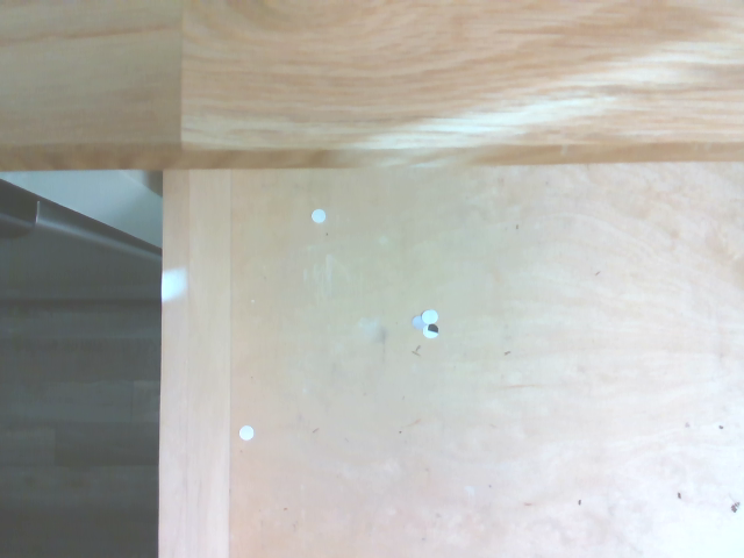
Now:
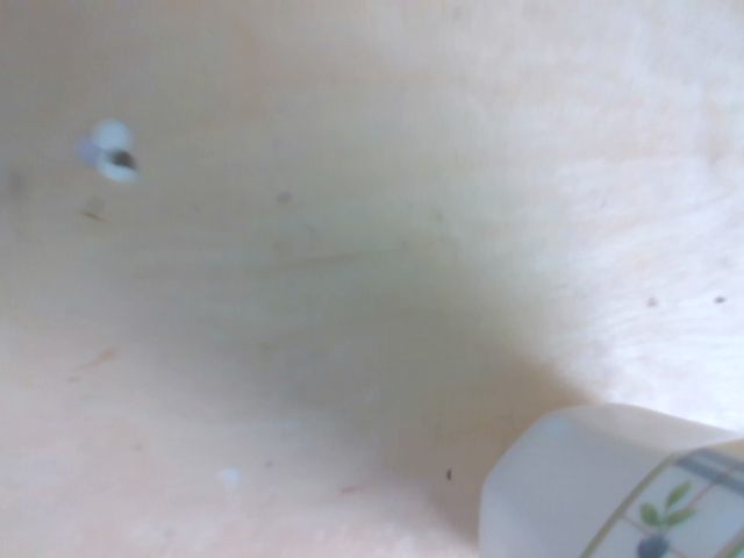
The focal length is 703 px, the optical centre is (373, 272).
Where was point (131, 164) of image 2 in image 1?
[437, 330]
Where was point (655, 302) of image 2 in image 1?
[688, 425]
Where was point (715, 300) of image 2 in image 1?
[718, 427]
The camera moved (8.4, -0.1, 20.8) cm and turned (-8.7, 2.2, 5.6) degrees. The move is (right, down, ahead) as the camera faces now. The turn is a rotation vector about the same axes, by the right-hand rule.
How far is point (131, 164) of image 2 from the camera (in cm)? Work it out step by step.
Same point in image 1: (437, 330)
Lens distortion: small
Without the rotation = (437, 330) rotated by (8.7, -2.2, -5.6) degrees = (410, 218)
Parallax in x = 410 - 131 = 279 px
Pixels from centre = 410 - 373 = 37 px
Depth = (focal length × move right - pixels from centre × move ahead) / parallax = (703 × 8.4 - 37 × 20.8) / 279 = (5905.2 - 769.6) / 279 = 5135.6 / 279 = 18.4 cm
